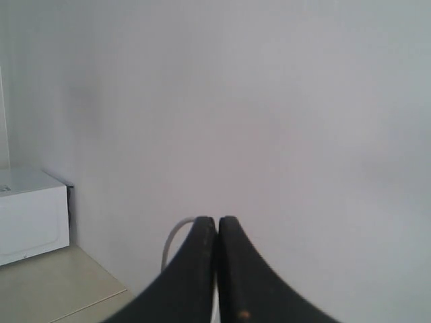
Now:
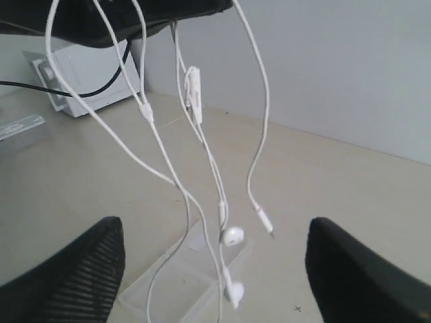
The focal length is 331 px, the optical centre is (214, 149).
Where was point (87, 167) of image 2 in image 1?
out of view
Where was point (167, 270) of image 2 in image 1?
out of view
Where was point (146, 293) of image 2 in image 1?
out of view
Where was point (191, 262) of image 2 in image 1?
out of view
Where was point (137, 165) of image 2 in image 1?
out of view
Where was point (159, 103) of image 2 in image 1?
[78, 272]
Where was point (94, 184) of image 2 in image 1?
out of view
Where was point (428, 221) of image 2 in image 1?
out of view
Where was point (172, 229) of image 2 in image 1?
out of view
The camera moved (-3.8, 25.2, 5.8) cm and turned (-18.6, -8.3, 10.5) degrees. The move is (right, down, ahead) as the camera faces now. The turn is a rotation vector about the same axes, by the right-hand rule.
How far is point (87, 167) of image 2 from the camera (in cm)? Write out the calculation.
In image 1: out of view, so can't triangulate
Estimated depth ≈ 88.6 cm
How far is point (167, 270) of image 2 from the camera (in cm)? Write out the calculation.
In image 1: out of view, so can't triangulate
Estimated depth ≈ 52.2 cm
